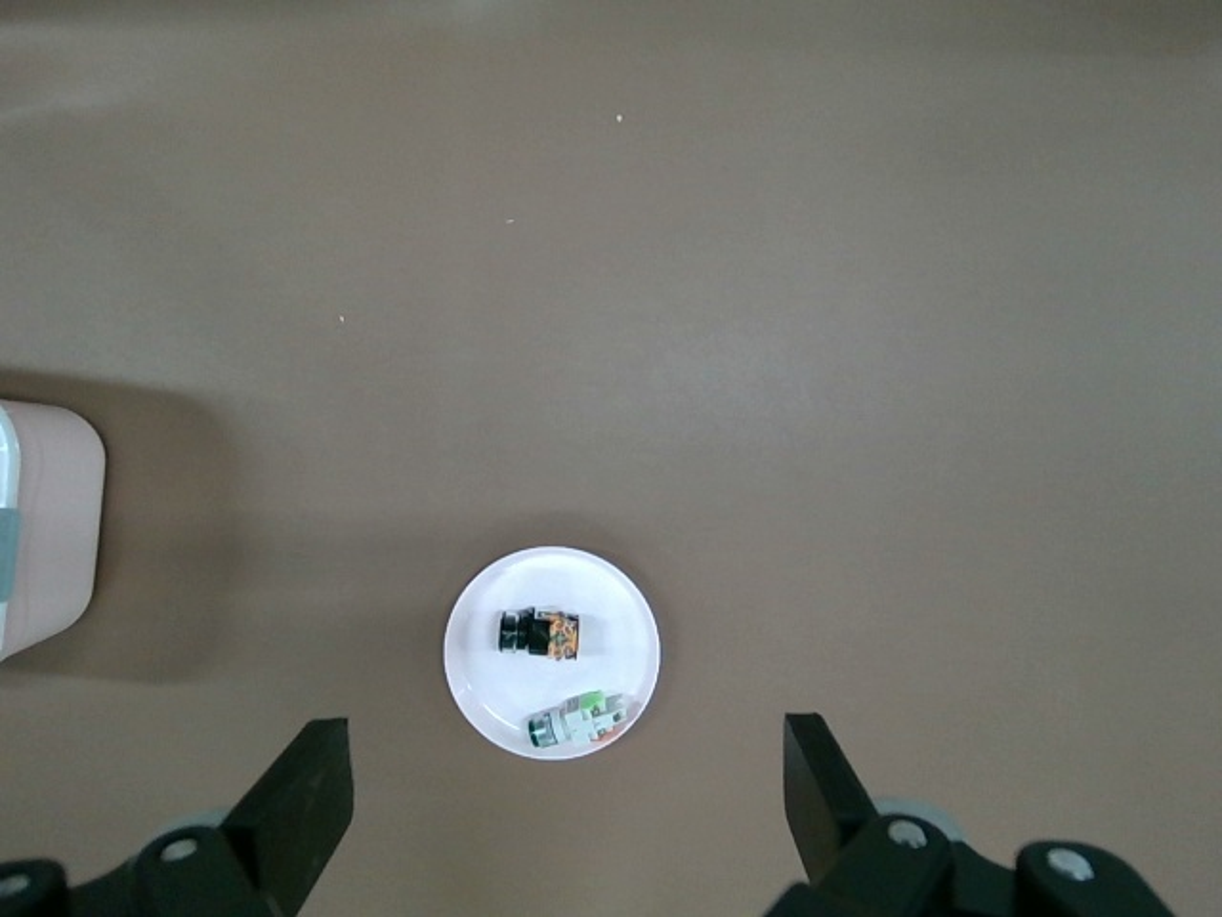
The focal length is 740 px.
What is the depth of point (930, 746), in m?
0.649
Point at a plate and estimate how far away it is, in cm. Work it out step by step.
Pixel: (499, 688)
Edges: (443, 653), (659, 653)
Size in the image = 659 − 443 = 216 px
Physical size ≈ 18.5 cm
Distance from the camera = focal length × physical size ÷ size in the image = 740 × 18.5 ÷ 216 = 63.4 cm
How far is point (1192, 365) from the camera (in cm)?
64.0
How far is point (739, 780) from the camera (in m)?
0.649
